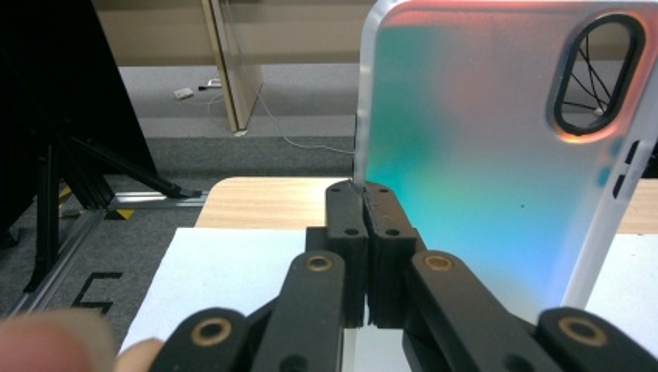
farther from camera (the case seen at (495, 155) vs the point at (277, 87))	The point at (277, 87)
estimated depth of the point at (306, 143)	64 inches
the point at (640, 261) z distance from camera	11 inches
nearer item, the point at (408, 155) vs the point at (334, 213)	The point at (334, 213)
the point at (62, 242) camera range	43 inches
